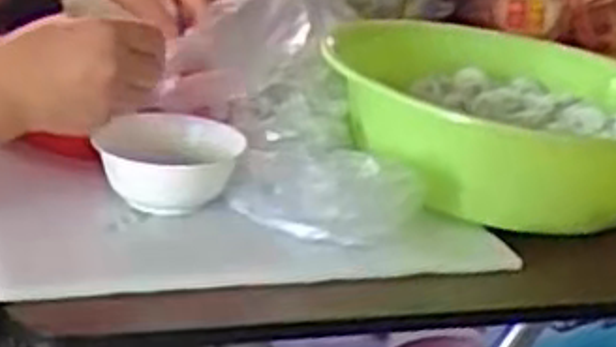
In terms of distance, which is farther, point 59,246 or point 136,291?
point 59,246

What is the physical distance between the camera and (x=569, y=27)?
4.707 feet

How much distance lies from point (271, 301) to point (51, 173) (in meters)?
0.191

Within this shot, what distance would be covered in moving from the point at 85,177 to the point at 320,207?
0.176 metres

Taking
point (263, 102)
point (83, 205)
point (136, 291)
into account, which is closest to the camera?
point (136, 291)

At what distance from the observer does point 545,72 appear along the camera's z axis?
1.081 m

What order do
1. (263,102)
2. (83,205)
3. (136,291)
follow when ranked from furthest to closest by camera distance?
1. (263,102)
2. (83,205)
3. (136,291)

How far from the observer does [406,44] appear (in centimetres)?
107.5

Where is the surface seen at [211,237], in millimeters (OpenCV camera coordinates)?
(-72, 48, 875)

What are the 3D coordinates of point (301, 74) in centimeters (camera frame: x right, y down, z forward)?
(-0.6, -8.7, 100.2)

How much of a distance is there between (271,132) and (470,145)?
0.517ft

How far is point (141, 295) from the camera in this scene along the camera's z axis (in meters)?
0.778

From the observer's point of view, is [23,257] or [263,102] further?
[263,102]

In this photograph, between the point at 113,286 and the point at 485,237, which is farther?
the point at 485,237

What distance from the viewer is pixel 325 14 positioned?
3.619 feet

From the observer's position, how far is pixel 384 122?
971 mm

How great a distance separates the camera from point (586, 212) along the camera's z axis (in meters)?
0.915

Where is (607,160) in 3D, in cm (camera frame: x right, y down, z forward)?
(23.4, -1.0, 88.3)

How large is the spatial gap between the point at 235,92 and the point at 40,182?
181 millimetres

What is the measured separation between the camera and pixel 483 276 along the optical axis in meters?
0.867

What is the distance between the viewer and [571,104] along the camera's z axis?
105.8 centimetres

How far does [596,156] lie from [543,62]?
0.232 meters
